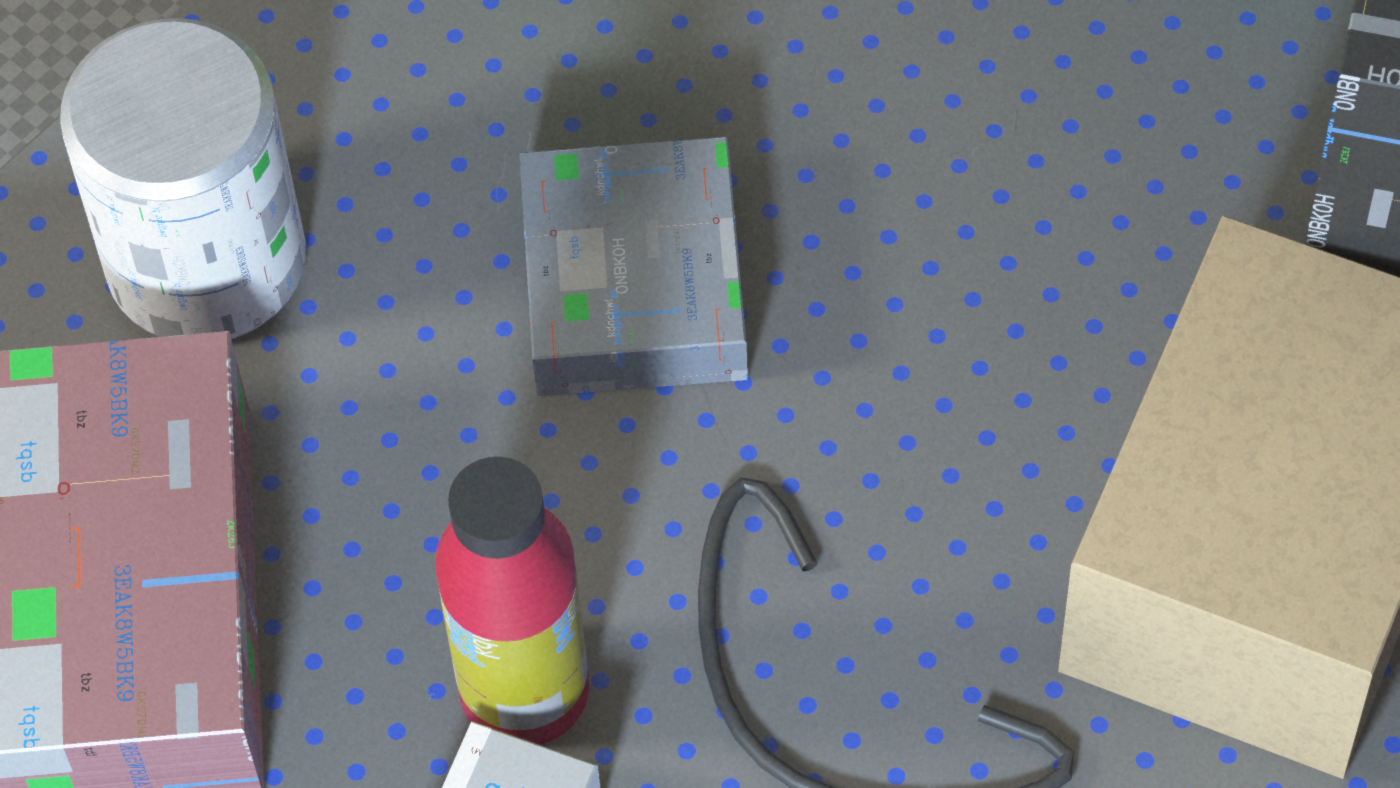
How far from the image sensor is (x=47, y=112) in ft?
7.803

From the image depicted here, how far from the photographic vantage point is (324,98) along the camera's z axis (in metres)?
1.569

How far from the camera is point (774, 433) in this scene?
4.910 feet

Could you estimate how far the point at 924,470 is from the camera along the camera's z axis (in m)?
1.488

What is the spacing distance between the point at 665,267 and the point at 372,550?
0.146m

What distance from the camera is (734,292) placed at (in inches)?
58.71

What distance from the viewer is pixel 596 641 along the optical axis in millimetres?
1459

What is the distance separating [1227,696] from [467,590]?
0.264 m

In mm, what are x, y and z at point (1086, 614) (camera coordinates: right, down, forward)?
(130, 74, 1401)

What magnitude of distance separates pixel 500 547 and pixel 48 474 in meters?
0.194

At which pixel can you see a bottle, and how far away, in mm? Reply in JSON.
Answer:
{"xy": [511, 604], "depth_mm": 1346}

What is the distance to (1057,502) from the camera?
1.481m

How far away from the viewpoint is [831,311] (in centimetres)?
152.0

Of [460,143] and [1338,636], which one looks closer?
[1338,636]

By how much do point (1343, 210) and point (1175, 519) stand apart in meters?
0.123

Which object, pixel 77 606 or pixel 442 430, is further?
pixel 442 430

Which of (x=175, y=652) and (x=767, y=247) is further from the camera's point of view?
(x=767, y=247)

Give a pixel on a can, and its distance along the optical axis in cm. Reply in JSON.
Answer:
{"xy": [185, 178], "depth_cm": 142.5}

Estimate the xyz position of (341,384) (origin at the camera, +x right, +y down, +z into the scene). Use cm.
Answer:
(-13.0, -0.3, 151.1)
